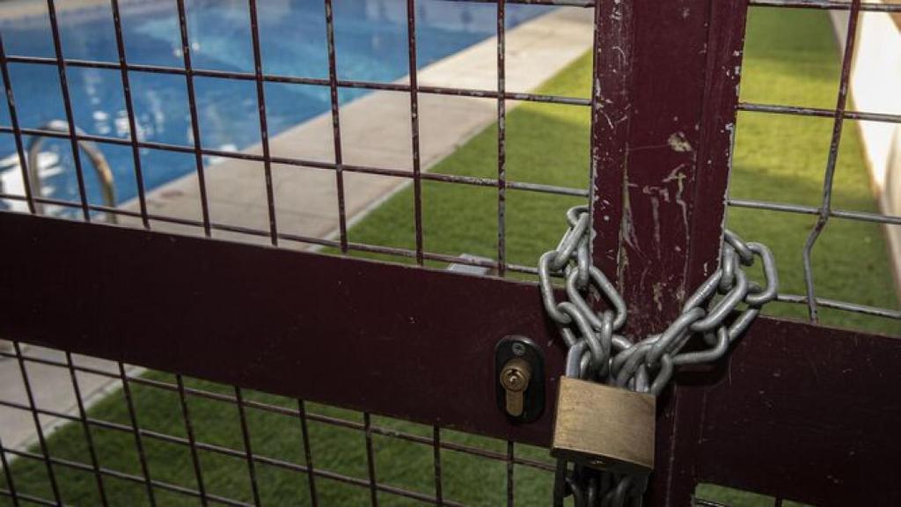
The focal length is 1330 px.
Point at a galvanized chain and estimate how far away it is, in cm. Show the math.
Position in the image: (646, 352)
Edge pixels: (557, 501), (727, 230)
Apparent span = √((727 - 557)² + (501 - 230)²) = 320 px
Real span ≈ 16.8 cm
Distance = focal length · real span / apparent span = 1330 · 16.8 / 320 = 69.8 cm
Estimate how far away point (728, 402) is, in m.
0.736
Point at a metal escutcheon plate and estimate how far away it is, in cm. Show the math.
Position in the image: (534, 381)
Edge pixels: (515, 335), (528, 422)
Apparent span = √((528 - 515)² + (422 - 335)²) = 88 px
Real span ≈ 5.0 cm
Distance = focal length · real span / apparent span = 1330 · 5.0 / 88 = 75.6 cm
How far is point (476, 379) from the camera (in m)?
0.782
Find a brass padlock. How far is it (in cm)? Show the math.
Position in the image: (604, 427)
Edge pixels: (557, 405), (653, 448)
Apparent span = √((653 - 557)² + (448 - 405)²) = 105 px
Real span ≈ 5.4 cm
Distance = focal length · real span / apparent span = 1330 · 5.4 / 105 = 68.4 cm
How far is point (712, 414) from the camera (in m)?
0.742
